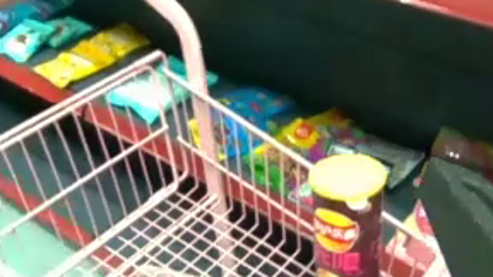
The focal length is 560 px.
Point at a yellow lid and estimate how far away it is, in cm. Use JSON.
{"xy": [346, 176], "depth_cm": 50.3}
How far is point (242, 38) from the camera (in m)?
1.13
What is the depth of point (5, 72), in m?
1.25
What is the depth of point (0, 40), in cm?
126.7
